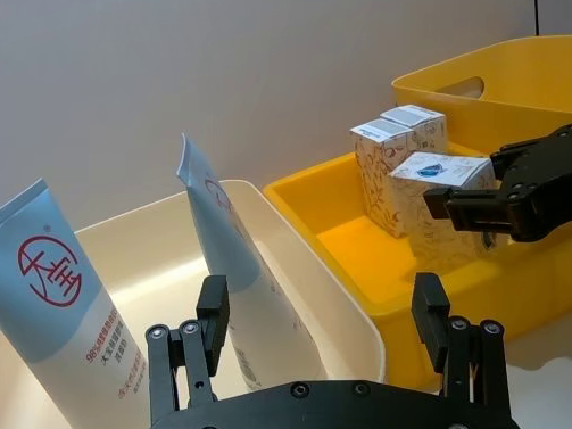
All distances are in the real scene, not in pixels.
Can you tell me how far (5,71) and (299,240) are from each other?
299mm

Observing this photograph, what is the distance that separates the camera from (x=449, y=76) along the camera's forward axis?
1.715ft

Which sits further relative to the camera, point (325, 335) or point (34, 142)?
point (34, 142)

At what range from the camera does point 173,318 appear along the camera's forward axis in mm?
416

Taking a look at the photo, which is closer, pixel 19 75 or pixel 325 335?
pixel 325 335

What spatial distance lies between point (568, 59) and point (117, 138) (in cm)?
49.0

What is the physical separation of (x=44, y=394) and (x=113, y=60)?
0.290 m

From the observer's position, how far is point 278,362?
0.795 ft

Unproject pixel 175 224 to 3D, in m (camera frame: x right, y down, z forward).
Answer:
(-0.114, 0.010, 0.472)

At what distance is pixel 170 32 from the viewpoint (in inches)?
16.48

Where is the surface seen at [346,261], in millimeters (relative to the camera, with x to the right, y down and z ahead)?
(56, 43, 413)

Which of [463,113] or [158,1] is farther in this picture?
[158,1]

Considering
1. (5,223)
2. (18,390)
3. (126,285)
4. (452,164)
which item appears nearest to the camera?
(5,223)

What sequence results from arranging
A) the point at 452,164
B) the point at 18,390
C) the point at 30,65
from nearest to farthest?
the point at 452,164
the point at 18,390
the point at 30,65

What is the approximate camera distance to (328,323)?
300 mm

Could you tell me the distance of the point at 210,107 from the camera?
453mm

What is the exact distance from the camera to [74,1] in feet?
1.272

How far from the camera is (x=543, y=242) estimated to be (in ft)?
0.812

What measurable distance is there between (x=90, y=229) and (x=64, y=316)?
0.248m

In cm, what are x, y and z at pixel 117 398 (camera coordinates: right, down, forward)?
(-8.8, 9.6, 23.9)

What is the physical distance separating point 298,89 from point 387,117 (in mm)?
105

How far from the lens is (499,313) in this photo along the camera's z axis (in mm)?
263

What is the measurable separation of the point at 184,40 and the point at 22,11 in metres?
0.134
